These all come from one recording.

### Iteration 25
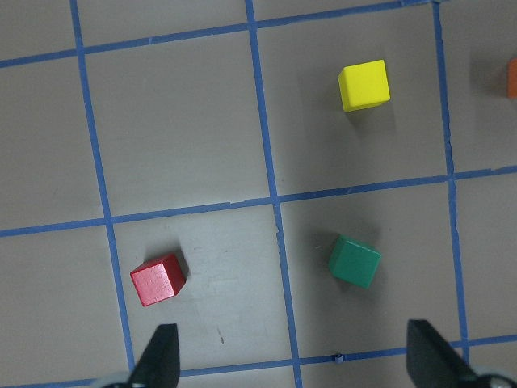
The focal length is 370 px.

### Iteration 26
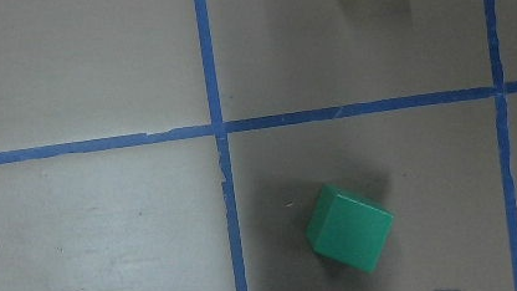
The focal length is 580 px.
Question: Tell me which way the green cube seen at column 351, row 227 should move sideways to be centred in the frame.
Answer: Left.

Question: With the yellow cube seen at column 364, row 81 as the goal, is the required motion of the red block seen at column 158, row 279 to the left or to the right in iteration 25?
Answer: Right.

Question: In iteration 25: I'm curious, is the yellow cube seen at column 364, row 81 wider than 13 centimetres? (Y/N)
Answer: N.

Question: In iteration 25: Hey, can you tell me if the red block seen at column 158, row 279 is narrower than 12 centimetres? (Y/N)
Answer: Y.

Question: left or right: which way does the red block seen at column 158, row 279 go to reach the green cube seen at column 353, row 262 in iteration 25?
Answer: Right.

